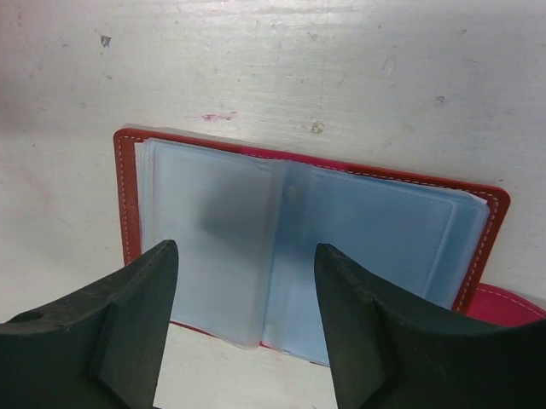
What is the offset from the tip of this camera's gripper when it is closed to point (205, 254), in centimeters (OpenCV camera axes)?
(-2.1, 0.6, 2.6)

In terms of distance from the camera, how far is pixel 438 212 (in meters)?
0.142

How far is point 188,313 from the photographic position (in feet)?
0.631

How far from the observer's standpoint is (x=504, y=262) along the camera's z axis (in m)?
0.149

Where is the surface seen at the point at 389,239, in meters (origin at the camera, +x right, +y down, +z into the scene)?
(0.046, 0.014, 0.150)

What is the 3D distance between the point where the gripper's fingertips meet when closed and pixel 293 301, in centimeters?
4.2

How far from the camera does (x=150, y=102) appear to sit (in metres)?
0.155

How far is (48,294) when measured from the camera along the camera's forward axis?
220 mm

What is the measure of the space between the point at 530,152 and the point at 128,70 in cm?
15.6

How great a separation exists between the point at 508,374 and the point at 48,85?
0.627 feet

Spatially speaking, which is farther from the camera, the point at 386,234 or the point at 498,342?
the point at 386,234

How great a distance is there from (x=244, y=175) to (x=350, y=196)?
0.044m

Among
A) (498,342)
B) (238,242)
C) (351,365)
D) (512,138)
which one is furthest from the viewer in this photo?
(238,242)

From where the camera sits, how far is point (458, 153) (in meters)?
0.137

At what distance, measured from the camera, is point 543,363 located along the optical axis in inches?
1.57

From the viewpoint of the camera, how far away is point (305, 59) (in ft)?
0.444

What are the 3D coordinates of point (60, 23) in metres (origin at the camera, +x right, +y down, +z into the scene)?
(-0.090, -0.077, 0.150)

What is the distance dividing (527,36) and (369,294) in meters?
0.097

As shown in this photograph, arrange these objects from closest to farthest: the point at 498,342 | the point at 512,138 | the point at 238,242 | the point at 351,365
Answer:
the point at 498,342, the point at 351,365, the point at 512,138, the point at 238,242

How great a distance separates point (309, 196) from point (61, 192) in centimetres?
12.9

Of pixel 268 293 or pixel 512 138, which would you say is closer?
pixel 512 138

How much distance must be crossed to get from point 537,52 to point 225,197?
0.121 meters

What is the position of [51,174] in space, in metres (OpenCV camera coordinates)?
(-0.113, -0.016, 0.182)

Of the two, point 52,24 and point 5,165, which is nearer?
point 52,24

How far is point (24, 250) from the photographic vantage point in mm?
209

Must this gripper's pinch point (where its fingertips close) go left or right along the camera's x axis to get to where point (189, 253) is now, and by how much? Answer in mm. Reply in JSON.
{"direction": "left", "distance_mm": 29}

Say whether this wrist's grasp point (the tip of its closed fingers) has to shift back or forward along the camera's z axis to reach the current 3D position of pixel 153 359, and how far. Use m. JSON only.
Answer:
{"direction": "back", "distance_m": 0.038}
